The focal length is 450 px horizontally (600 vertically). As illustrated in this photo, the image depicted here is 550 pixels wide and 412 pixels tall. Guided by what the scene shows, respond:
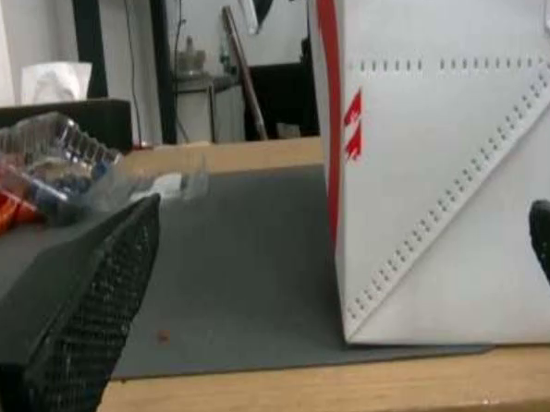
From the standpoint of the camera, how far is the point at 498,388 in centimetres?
18.7

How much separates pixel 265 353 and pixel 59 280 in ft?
0.497

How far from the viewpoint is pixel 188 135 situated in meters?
1.825

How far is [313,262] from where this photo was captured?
0.322 meters

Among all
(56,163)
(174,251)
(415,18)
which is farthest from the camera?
(56,163)

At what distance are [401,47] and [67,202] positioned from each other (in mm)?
369

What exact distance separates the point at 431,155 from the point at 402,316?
0.059m

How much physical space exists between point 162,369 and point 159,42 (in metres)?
1.298

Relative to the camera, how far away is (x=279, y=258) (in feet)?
1.098

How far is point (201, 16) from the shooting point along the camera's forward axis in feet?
8.178

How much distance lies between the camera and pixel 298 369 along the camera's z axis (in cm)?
21.5

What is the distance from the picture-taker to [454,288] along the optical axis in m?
0.204

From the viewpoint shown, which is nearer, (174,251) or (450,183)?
(450,183)

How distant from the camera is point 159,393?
0.686 ft

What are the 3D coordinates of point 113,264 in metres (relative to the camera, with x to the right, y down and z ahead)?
(-0.033, 0.009, 0.095)

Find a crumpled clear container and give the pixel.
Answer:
(49, 163)

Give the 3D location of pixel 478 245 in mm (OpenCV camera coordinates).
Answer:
(93, 14, 199)
